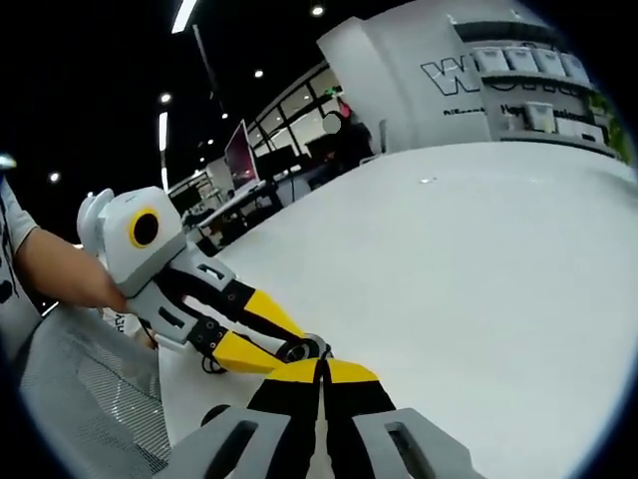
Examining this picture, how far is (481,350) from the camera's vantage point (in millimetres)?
94

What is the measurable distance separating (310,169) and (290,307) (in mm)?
2077

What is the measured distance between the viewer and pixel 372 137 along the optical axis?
211.5 centimetres

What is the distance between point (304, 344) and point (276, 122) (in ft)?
15.827

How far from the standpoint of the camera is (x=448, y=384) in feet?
0.291

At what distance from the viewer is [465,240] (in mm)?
190

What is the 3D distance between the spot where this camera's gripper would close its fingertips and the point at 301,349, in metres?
0.020

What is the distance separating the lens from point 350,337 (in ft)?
0.499

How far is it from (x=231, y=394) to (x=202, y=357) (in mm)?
78

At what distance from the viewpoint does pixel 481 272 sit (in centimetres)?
14.5

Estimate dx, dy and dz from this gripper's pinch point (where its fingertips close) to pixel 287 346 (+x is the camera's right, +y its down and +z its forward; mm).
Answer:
(-28, 6, 16)

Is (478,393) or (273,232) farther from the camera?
(273,232)

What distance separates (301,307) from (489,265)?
188 millimetres

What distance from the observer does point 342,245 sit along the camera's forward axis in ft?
0.950

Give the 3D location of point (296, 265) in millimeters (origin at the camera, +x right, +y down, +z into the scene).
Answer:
(-34, 17, 291)

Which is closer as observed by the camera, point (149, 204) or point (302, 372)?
point (302, 372)

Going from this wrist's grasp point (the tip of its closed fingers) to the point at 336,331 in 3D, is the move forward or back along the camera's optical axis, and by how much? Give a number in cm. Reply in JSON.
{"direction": "forward", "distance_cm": 3.7}

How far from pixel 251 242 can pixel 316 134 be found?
3.742m

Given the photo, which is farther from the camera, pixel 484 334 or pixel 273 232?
pixel 273 232

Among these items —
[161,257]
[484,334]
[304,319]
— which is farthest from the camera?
[304,319]

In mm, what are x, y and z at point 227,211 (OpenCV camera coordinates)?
(-311, -141, 645)

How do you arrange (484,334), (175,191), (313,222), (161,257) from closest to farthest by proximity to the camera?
(484,334), (161,257), (313,222), (175,191)

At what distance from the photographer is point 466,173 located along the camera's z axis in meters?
0.367

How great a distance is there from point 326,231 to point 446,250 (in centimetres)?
21.2

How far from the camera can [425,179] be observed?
16.57 inches

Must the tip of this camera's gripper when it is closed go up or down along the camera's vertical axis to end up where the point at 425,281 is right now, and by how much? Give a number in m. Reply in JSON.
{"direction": "up", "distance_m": 0.037}

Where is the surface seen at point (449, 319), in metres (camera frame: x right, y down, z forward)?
(0.092, 0.047, 0.126)
